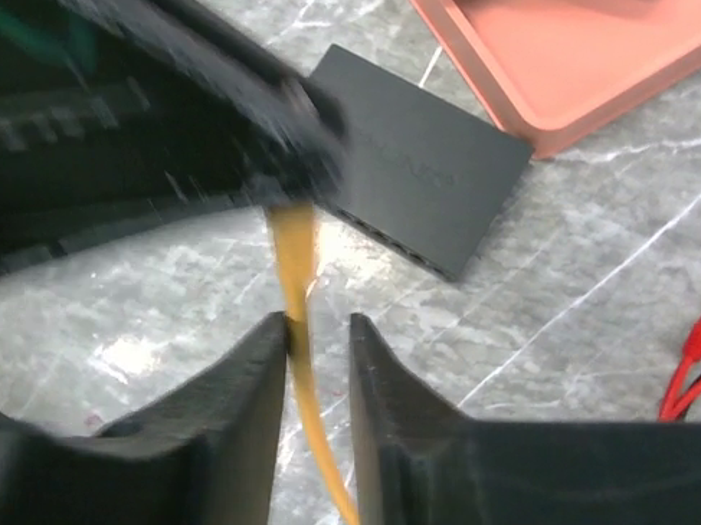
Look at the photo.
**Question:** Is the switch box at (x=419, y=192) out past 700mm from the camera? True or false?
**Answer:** false

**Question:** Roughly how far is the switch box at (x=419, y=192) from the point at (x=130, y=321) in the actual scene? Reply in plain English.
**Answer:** Roughly 223mm in a straight line.

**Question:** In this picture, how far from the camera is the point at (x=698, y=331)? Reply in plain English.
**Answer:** It's 347mm away.

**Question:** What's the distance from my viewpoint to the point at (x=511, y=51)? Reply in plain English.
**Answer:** Somewhere near 391mm.

